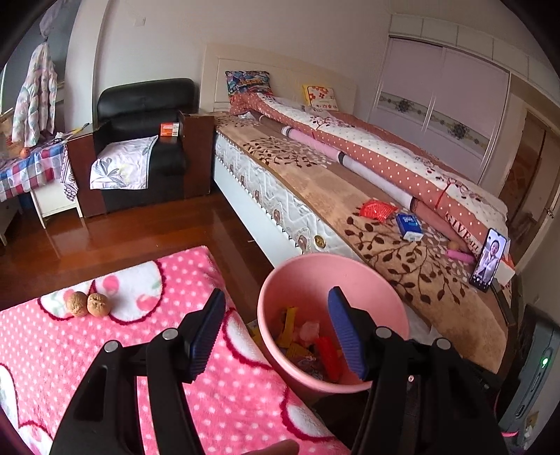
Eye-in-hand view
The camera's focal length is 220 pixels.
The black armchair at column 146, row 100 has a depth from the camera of 1.13 metres.
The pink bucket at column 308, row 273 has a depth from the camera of 0.36 metres.
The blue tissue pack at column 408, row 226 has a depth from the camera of 0.45 metres.
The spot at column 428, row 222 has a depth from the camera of 0.53 metres.
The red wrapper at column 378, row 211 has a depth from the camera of 0.49 metres.
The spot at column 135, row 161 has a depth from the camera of 0.95 metres.
